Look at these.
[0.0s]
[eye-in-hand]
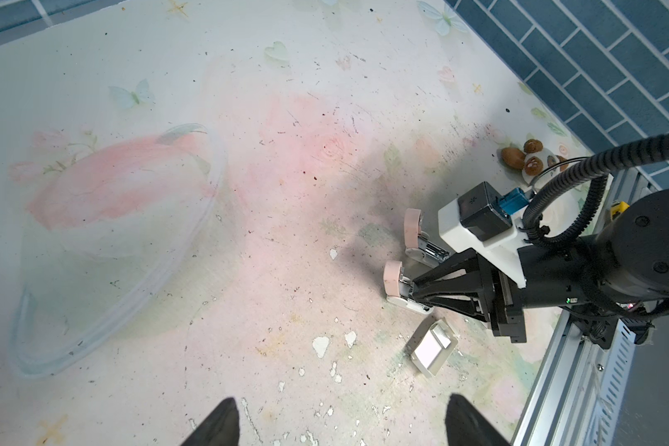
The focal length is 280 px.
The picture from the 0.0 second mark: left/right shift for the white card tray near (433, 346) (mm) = right: 117
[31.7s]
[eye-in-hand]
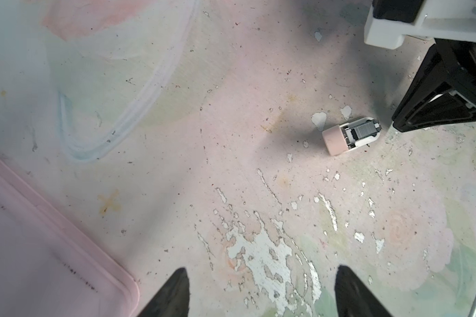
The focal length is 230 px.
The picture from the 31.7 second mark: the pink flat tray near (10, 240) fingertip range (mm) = 219
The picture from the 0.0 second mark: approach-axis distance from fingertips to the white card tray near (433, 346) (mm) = 192
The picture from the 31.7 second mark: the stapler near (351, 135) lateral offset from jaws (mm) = right: 99
